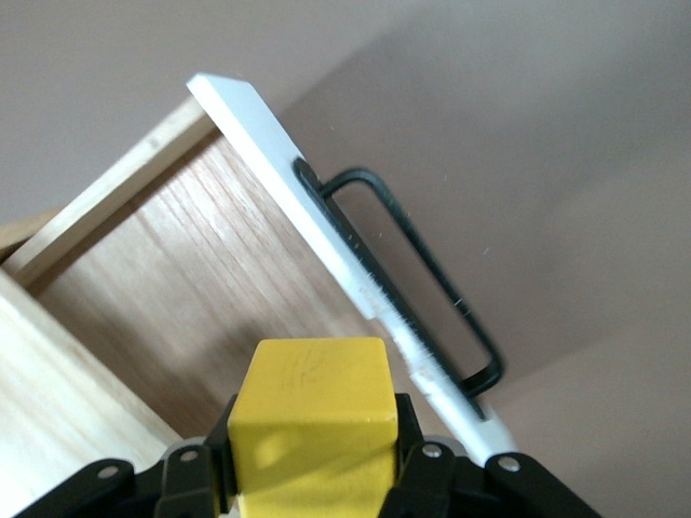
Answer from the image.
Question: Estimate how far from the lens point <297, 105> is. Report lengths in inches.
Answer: 14.0 in.

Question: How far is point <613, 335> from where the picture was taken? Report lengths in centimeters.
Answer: 40.5 cm.

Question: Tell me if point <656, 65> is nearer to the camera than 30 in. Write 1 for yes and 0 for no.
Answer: 1

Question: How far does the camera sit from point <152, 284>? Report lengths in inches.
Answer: 11.0 in.

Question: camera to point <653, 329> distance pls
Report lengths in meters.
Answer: 0.398 m.

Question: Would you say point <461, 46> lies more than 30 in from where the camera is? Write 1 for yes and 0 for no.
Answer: 0

